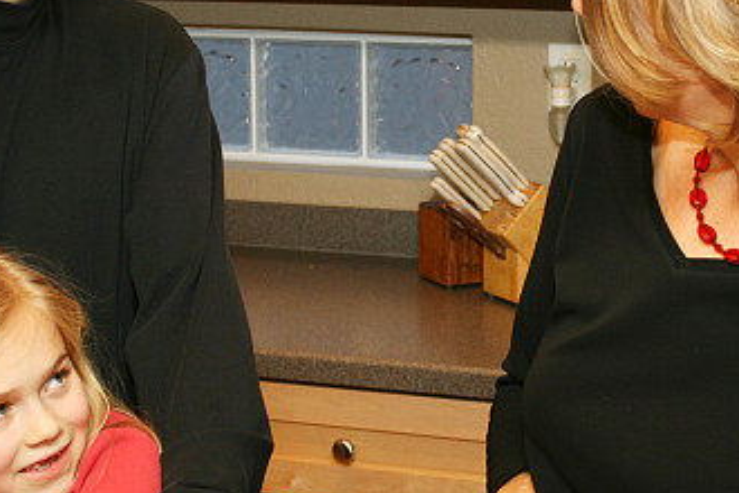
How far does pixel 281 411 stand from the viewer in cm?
253

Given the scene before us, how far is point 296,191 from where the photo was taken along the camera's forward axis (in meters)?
3.17

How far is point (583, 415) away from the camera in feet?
4.37

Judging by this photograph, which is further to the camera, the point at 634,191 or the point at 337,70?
the point at 337,70

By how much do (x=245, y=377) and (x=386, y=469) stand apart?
0.99 m

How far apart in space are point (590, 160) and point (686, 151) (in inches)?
3.4

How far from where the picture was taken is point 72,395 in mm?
1428

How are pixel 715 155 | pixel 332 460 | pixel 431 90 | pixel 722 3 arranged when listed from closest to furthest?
pixel 722 3, pixel 715 155, pixel 332 460, pixel 431 90

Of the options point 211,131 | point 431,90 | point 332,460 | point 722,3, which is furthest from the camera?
point 431,90

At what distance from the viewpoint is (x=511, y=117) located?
2973 millimetres

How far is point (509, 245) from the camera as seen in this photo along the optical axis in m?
2.67

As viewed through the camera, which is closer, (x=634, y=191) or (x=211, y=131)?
(x=634, y=191)

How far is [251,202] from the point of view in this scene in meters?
3.20

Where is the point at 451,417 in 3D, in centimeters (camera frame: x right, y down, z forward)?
(12, 26, 244)

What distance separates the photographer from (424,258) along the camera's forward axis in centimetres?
291

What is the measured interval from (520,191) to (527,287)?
1199mm

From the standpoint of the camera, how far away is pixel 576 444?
1.34 m

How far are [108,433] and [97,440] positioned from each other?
12 mm

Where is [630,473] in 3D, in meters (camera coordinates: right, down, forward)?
(0.21, 0.18, 1.30)

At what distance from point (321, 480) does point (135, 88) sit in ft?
3.52

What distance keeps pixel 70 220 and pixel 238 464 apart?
0.97 ft

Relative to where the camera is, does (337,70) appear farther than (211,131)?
Yes

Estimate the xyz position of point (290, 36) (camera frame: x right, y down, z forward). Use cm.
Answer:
(-15, -40, 314)
